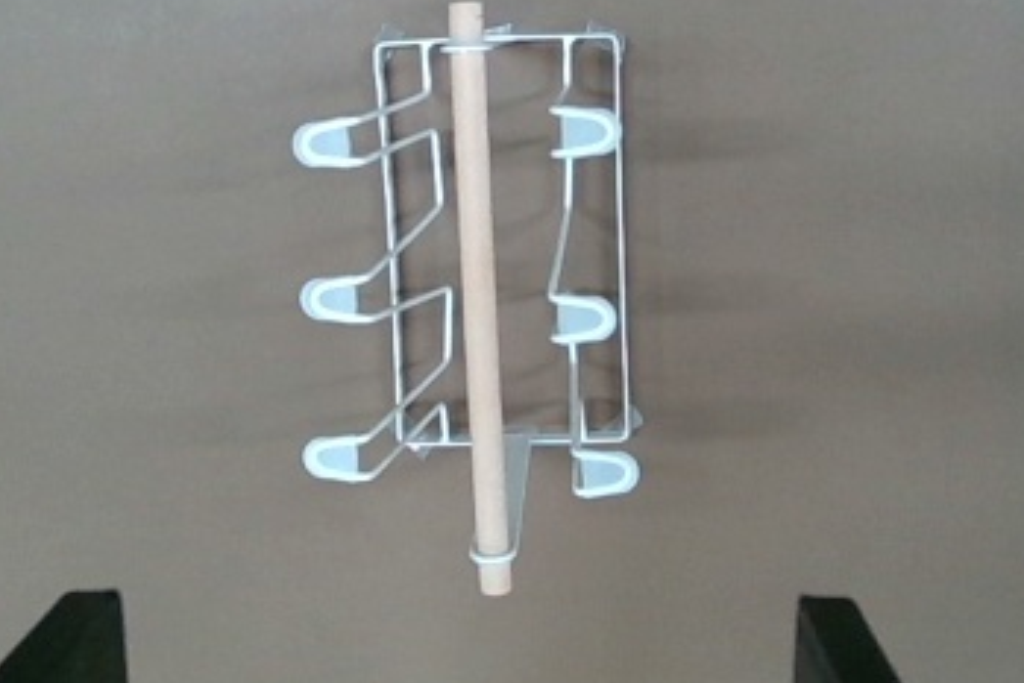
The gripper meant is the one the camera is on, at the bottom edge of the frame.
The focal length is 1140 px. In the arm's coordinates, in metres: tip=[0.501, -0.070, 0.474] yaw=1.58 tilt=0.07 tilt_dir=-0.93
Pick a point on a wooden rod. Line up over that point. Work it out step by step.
Wooden rod: at (467, 16)
Where the gripper would land: (559, 238)
Gap right in the picture ≈ -0.028 m
Gap up in the picture ≈ 0.111 m
Picture right, in the arm's axes = (cos(yaw), sin(yaw)) = (cos(1.58), sin(1.58)) = (-0.009, 1.000)
Picture up, in the arm's axes = (-sin(yaw), cos(yaw)) = (-1.000, -0.009)
Move = gap right * picture right + gap up * picture up = -0.028 * (-0.009, 1.000) + 0.111 * (-1.000, -0.009) = (-0.111, -0.029) m
New position = tip + move = (0.501, -0.070) + (-0.111, -0.029) = (0.390, -0.099) m
Length of the move = sqrt((-0.111)^2 + (-0.029)^2) = 0.115 m
Lined up before the move (within 0.02 m)? 0.115 >= 0.02, so no
